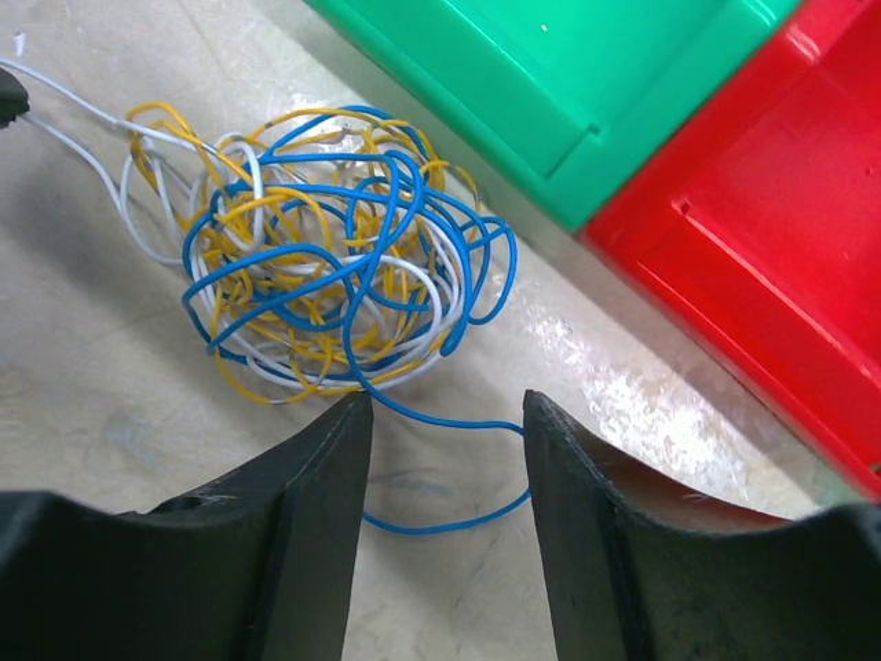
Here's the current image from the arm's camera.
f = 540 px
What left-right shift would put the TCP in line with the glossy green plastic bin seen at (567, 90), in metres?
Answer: Something like 0.031 m right.
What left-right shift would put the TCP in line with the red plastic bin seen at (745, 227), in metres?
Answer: Something like 0.099 m right.
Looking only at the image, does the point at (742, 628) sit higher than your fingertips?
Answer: No.
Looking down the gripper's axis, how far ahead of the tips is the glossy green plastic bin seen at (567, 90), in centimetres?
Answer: 5.4 cm more.
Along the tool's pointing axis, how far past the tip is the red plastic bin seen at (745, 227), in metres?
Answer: About 0.061 m.
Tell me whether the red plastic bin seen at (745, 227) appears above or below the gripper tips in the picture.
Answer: The red plastic bin seen at (745, 227) appears above the gripper tips in the picture.
